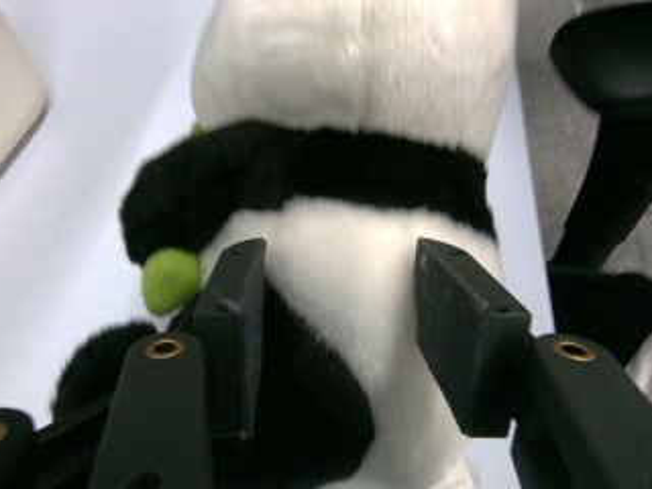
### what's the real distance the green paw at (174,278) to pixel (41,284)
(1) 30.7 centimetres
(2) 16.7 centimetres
(2)

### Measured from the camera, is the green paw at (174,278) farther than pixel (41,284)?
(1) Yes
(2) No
(2)

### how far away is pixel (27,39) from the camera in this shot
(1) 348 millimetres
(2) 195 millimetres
(1)

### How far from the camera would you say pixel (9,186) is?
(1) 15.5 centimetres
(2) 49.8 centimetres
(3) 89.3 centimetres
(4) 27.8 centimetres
(4)

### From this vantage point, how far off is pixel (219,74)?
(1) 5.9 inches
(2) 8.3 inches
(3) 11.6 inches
(1)

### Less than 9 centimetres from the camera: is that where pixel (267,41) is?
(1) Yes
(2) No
(2)

